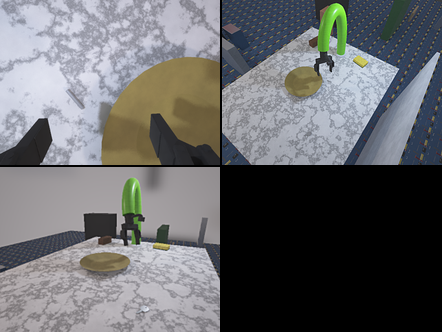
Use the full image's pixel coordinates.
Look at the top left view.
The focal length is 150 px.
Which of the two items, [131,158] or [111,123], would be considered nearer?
[111,123]

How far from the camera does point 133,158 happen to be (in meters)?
0.228

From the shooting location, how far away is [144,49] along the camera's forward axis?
0.760 ft

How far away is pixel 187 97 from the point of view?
0.240 meters

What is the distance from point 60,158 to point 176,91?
206 millimetres

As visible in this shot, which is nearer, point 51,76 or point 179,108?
point 51,76

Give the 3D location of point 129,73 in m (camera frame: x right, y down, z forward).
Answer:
(0.030, -0.014, 0.230)

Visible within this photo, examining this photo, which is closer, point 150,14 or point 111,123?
point 111,123

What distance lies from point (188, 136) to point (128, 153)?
0.104 m

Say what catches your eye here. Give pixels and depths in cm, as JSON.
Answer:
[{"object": "plate", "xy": [170, 97], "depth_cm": 23.5}]

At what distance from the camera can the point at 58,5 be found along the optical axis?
0.698ft

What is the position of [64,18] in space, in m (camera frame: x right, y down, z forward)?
(-0.066, -0.093, 0.214)

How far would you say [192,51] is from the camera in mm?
243

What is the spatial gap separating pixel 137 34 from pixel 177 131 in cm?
16.7

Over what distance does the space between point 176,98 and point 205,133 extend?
7.8 cm

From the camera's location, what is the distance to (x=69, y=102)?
219 mm

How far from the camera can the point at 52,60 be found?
21.4 centimetres

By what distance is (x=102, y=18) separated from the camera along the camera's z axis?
0.222 m
